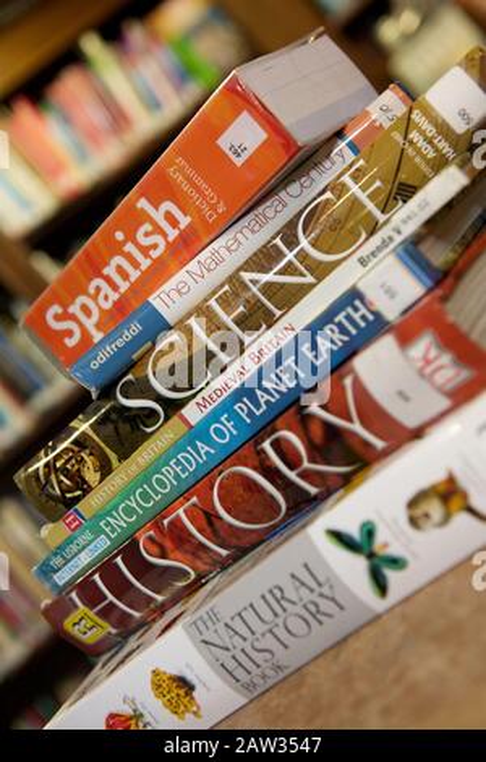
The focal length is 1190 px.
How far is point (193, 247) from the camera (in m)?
0.671
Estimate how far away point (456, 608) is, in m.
0.576
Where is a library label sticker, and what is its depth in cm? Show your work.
Pixel: (242, 138)
Opposite edges: (230, 158), (253, 119)
Size in pixels = √((253 - 230)² + (158 - 119)²) = 45 px
Real size ≈ 2.4 cm
Distance = focal length · real size / size in pixels = 1190 · 2.4 / 45 = 63.5 cm
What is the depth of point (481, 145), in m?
0.637
